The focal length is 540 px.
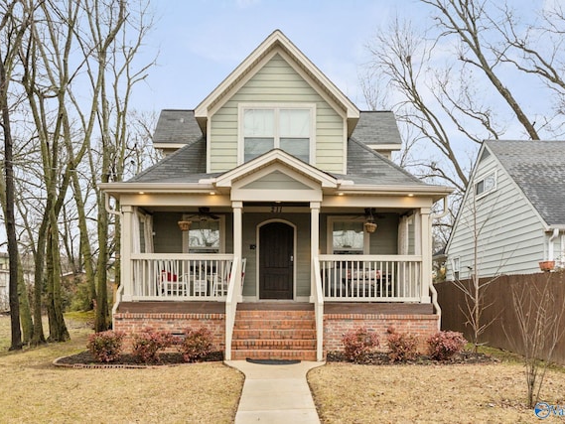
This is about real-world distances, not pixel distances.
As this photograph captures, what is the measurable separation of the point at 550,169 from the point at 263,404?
1269 centimetres

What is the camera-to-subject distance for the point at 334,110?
42.5 ft

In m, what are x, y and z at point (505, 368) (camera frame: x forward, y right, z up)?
(9.00, 3.69, -2.59)

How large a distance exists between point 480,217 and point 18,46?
14425mm

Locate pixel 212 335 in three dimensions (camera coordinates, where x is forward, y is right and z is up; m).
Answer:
(10.75, -1.38, -2.45)

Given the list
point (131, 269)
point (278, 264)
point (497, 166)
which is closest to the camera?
point (131, 269)

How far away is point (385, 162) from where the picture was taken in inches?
530

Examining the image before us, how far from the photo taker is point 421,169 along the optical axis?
1174 inches

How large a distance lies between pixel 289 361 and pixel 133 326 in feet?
10.9

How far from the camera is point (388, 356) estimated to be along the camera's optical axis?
1008 cm

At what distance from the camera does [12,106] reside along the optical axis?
43.9 feet

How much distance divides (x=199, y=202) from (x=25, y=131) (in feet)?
32.6

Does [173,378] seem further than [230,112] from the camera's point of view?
No

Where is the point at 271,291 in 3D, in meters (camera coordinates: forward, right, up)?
(13.37, -0.27, -1.96)

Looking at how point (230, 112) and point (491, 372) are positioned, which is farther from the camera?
point (230, 112)

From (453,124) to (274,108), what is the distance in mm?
17285

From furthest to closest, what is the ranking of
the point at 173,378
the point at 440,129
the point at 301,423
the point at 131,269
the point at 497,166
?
the point at 440,129 → the point at 497,166 → the point at 131,269 → the point at 173,378 → the point at 301,423

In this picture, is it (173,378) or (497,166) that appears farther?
(497,166)

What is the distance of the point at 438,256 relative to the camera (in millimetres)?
23147

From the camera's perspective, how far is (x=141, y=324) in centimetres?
1078

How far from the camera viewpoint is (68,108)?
18894 mm

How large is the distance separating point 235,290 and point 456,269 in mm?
11865

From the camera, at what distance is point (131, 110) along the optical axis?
29777 mm
